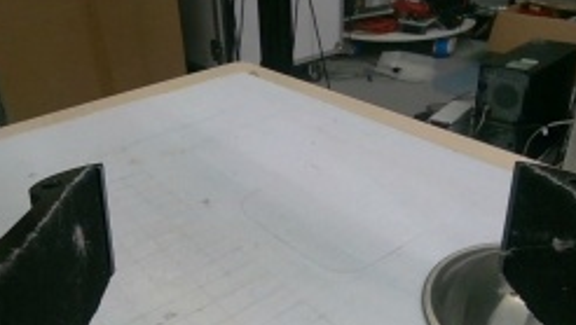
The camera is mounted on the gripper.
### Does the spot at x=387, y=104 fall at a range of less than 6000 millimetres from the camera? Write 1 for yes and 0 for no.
1

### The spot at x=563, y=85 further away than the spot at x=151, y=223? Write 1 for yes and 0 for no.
1

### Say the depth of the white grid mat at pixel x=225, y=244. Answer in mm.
About 408 millimetres.

